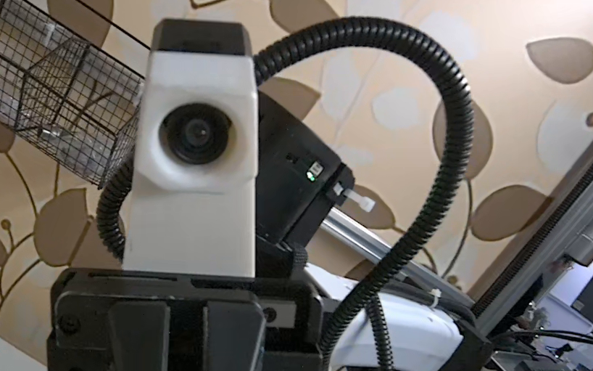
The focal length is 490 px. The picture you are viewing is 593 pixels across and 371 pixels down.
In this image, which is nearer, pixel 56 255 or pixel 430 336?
pixel 430 336

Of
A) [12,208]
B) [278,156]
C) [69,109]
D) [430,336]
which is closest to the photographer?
[278,156]

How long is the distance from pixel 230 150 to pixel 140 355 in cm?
6.4

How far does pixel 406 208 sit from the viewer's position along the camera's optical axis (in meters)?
0.729

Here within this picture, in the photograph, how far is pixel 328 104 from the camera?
696 millimetres

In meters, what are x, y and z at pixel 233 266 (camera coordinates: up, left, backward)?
(-0.029, 0.024, -0.180)

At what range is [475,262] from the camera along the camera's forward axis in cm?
74.9

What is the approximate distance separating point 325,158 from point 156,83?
0.401ft

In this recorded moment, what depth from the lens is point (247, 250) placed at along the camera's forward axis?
179 mm

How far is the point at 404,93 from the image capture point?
702mm

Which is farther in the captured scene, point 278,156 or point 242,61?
point 278,156

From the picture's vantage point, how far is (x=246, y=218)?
0.570 ft

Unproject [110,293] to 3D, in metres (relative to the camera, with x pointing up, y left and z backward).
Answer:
(-0.034, 0.063, -0.154)

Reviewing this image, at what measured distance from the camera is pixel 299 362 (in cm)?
18.5

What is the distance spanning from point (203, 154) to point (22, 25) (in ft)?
1.969

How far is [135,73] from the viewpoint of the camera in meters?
0.634

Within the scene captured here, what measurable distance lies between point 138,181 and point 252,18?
1.796ft

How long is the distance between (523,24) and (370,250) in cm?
31.4

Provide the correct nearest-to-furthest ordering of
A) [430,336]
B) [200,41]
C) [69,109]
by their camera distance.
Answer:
[200,41], [430,336], [69,109]

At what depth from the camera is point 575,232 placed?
724 mm

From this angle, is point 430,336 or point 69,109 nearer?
point 430,336

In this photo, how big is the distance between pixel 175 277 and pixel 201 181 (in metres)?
0.041

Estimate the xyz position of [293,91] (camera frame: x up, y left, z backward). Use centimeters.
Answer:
(11.4, 1.1, -68.9)
